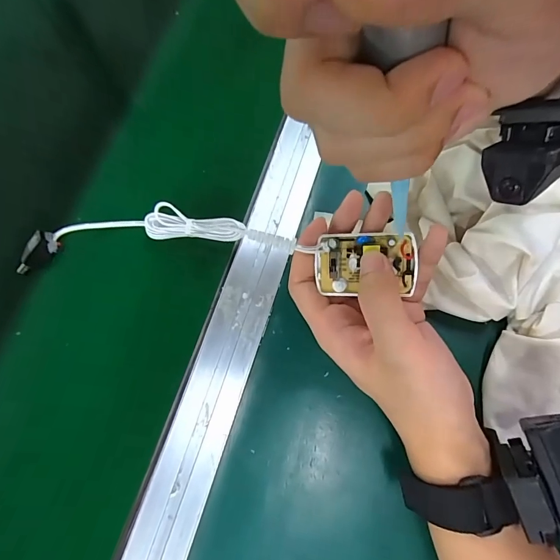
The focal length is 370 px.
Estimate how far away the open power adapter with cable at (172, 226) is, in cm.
25.8
